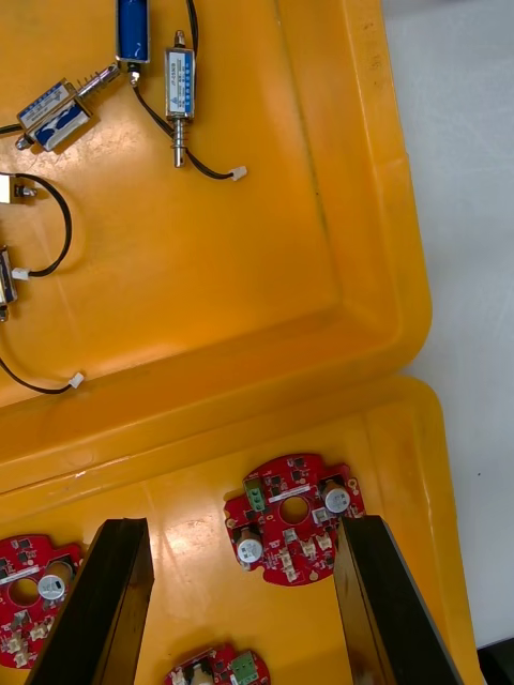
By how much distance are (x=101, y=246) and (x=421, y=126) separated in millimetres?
190

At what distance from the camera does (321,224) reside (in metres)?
0.24

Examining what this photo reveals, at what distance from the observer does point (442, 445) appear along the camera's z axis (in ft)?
0.70

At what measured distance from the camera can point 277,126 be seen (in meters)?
0.22

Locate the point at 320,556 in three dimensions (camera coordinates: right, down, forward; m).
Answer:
(0.049, 0.150, 0.279)

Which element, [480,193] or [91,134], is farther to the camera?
[480,193]

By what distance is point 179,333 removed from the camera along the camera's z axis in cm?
24.5

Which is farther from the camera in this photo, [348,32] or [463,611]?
[463,611]

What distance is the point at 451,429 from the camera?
0.951 feet

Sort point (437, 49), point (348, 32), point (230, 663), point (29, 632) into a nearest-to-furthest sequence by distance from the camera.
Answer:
point (348, 32), point (437, 49), point (29, 632), point (230, 663)

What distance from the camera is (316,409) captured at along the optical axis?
0.20m

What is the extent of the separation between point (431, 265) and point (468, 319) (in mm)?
46

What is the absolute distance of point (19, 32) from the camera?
20.0 centimetres

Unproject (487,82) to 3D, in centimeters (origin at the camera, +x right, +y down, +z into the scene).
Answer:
(13.3, -13.8, 23.0)

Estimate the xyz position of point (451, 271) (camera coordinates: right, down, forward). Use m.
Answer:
(0.126, -0.037, 0.257)

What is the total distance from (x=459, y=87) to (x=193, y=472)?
0.28 meters

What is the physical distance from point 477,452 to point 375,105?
0.25 meters

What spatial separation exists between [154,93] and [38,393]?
0.578ft

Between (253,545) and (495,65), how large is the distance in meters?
0.31

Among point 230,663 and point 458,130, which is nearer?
point 458,130

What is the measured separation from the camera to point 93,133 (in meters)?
0.21

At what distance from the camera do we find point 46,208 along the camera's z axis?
0.22m

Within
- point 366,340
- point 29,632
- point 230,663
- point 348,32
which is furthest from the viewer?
point 230,663
